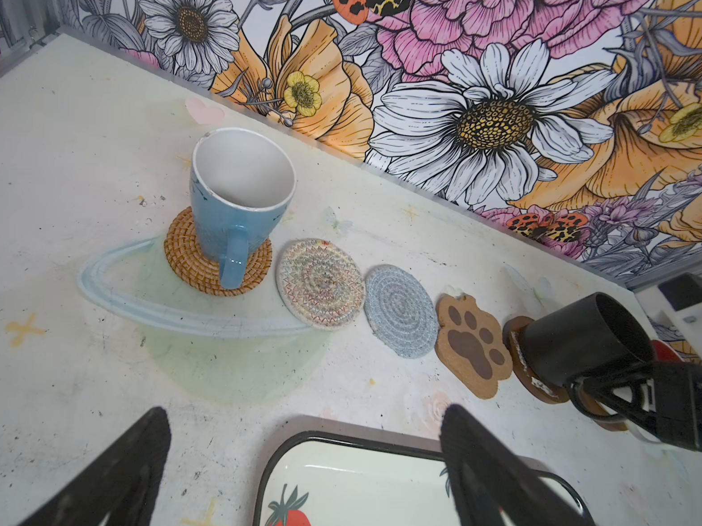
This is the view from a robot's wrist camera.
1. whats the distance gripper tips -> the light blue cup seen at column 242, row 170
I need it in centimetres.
23.0
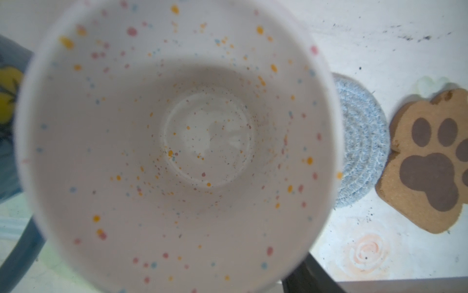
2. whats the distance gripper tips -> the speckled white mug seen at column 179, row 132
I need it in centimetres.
8.1
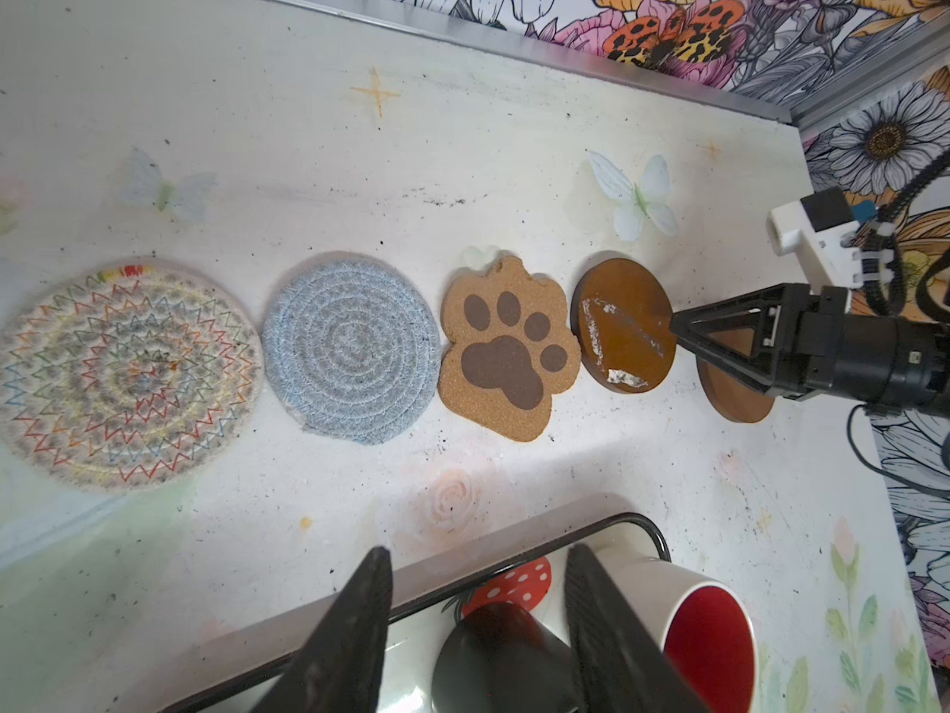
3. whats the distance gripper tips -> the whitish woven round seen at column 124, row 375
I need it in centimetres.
20.5
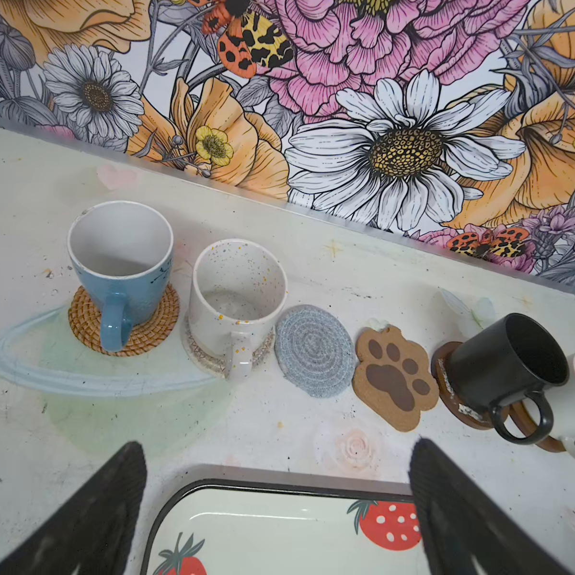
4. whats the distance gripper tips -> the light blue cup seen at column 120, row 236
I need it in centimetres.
28.3
